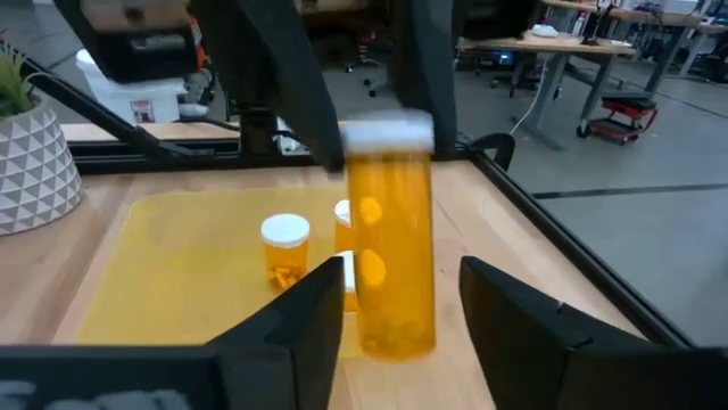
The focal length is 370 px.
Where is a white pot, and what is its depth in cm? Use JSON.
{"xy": [41, 193], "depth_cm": 40.0}
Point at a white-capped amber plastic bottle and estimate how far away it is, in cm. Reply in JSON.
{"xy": [388, 136], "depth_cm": 9.1}
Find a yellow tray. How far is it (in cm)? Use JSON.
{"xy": [183, 286], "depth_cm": 36.1}
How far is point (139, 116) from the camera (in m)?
1.894
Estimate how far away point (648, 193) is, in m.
2.441
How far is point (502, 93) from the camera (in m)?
4.004
